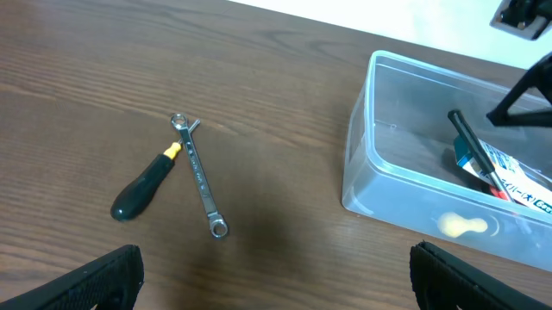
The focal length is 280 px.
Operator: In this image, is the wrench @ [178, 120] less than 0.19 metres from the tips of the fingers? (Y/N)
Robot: N
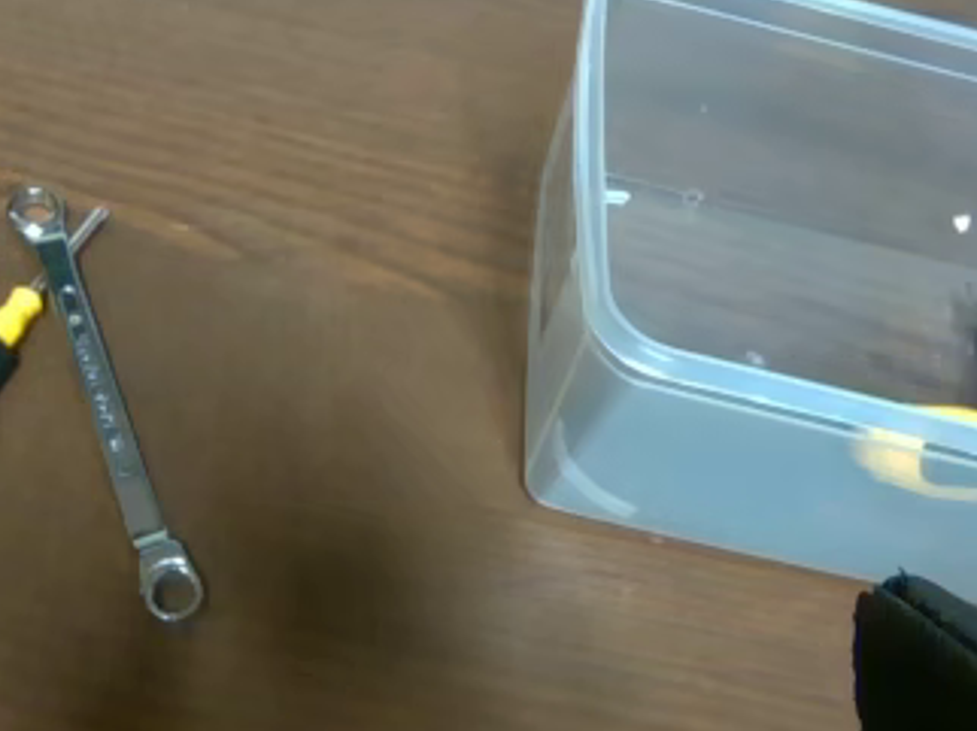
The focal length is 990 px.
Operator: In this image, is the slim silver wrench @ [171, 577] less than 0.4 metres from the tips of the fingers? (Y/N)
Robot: Y
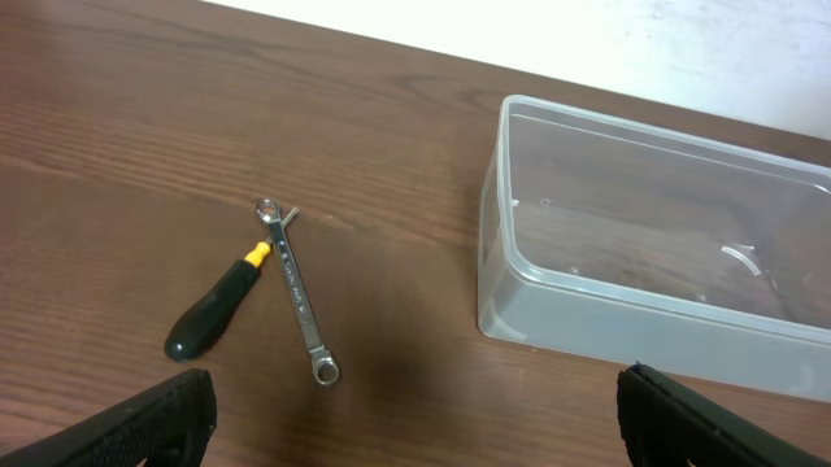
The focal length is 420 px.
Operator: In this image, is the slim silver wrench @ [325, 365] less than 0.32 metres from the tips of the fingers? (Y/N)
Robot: Y
